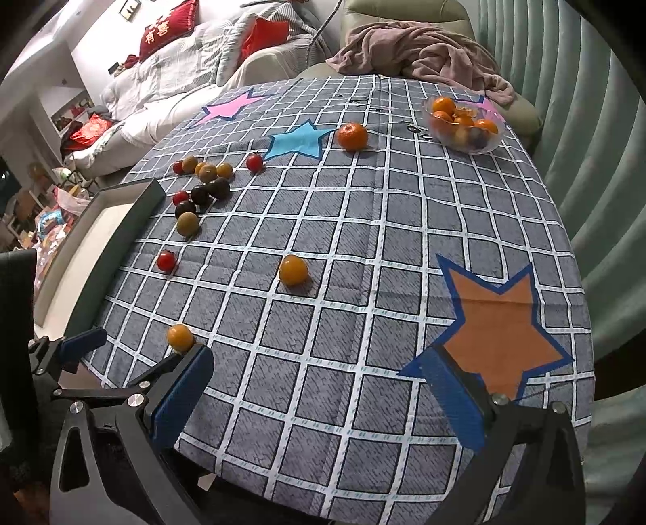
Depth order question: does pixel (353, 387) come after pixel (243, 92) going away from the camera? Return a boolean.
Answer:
false
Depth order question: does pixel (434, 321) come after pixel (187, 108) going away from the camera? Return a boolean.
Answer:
false
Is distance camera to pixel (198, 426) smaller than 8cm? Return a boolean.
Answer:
false
